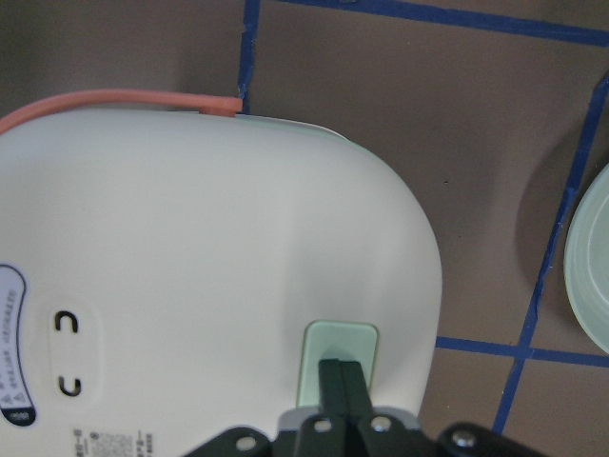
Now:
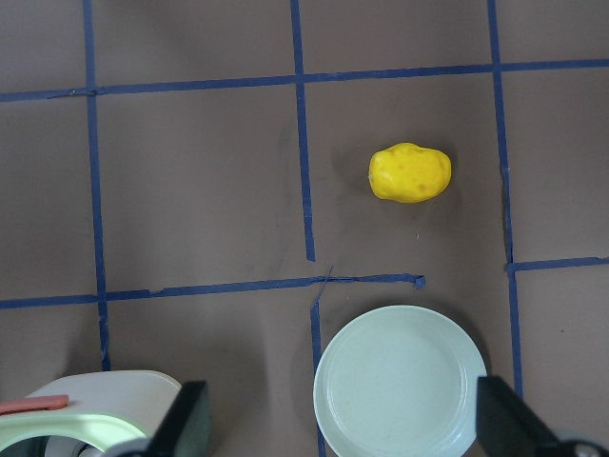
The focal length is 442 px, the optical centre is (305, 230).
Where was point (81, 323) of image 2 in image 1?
[211, 33]
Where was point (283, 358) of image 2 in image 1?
[524, 161]
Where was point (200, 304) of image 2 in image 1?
[417, 40]
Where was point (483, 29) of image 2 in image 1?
out of view
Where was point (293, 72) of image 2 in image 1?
out of view
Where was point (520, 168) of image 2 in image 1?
out of view
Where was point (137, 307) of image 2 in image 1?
[310, 23]
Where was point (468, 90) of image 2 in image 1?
out of view
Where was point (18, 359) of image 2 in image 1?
[100, 76]
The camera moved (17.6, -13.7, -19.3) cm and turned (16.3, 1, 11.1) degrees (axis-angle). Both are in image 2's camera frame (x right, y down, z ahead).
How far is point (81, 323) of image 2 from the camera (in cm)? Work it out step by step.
Match in image 1: (211, 33)
Lens distortion: small
With the camera's turn undone = (211, 33) rotated by (-16.3, -1, -11.1) degrees = (188, 189)
Disparity in y = 189 - 323 = -134 px
Pixels from centre = 189 - 230 = -41 px
Depth = (focal length × move down - pixels from centre × move ahead) / disparity = (442 × (-13.7) - (-41) × (-19.3)) / (-134) = (-6055.4 - 791.3) / (-134) = -6846.7 / (-134) = 51.1 cm
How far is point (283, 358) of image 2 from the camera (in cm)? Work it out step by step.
Match in image 1: (524, 161)
Lens distortion: small
With the camera's turn undone = (524, 161) rotated by (-16.3, -1, -11.1) degrees = (506, 248)
Disparity in x = 506 - 283 = 223 px
Pixels from centre = 506 - 305 = 201 px
Depth = (focal length × move right - pixels from centre × move ahead) / disparity = (442 × 17.6 - 201 × (-19.3)) / 223 = (7779.2 - (-3879.3)) / 223 = 11658.5 / 223 = 52.3 cm
